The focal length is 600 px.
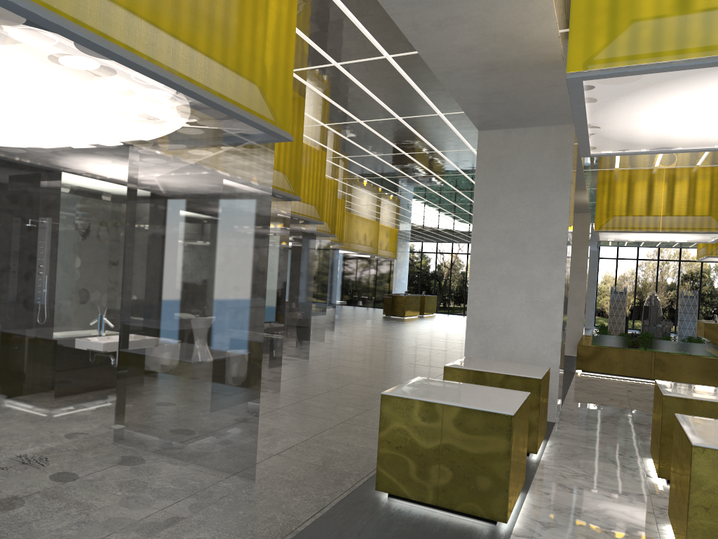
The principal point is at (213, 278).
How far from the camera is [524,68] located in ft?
26.8

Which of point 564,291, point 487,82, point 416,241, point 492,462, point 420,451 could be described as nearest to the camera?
point 492,462

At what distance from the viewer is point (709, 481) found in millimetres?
4903

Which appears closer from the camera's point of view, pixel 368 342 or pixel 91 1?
pixel 91 1

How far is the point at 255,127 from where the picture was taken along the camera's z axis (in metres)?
6.22

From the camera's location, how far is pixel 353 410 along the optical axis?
10.8 m

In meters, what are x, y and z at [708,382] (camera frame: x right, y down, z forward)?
(13.20, 2.76, 15.97)

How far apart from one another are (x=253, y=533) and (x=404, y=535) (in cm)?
142

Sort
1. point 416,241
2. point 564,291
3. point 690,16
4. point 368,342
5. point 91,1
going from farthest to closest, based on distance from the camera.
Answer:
point 416,241, point 368,342, point 564,291, point 690,16, point 91,1

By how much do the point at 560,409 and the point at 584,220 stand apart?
44.5ft

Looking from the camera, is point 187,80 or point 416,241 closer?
point 187,80

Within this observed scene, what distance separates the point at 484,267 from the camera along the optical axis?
1147cm

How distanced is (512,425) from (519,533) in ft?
3.45

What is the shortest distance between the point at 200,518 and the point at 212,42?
14.4 feet

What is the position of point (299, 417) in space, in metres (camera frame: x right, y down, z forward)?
(1.41, 2.31, 9.93)

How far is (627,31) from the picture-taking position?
478 cm

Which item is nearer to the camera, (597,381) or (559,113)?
(559,113)

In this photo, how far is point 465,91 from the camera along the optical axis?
9291mm

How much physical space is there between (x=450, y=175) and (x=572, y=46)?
15.1 m

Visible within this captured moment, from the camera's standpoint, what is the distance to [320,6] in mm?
7877

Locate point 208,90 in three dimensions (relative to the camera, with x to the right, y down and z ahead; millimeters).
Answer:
(-39, -1681, 5364)

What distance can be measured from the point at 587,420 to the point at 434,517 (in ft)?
22.7

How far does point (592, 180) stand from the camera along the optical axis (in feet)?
61.5
